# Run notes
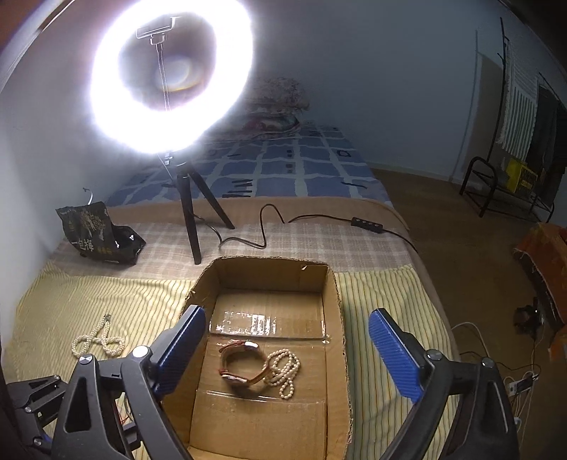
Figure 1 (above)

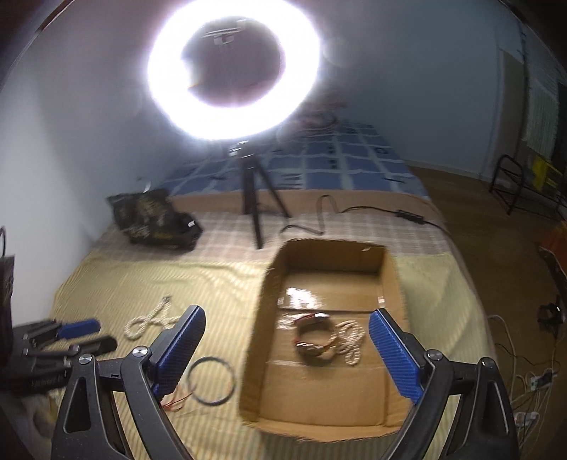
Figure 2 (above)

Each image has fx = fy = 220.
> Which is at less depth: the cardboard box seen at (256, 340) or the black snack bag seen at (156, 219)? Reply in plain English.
The cardboard box is nearer the lens.
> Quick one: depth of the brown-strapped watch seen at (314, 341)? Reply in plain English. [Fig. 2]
10.6 in.
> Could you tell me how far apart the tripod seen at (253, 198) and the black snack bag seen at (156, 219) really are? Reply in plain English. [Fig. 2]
That's roughly 8.4 in.
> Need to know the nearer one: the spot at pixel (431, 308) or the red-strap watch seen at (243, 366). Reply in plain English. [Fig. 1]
Going with the red-strap watch seen at (243, 366).
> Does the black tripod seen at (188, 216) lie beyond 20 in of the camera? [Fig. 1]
no
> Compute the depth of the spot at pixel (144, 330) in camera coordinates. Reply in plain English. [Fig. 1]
It's 10.3 in away.
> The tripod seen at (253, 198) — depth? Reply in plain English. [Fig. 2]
It's roughly 15.7 in from the lens.
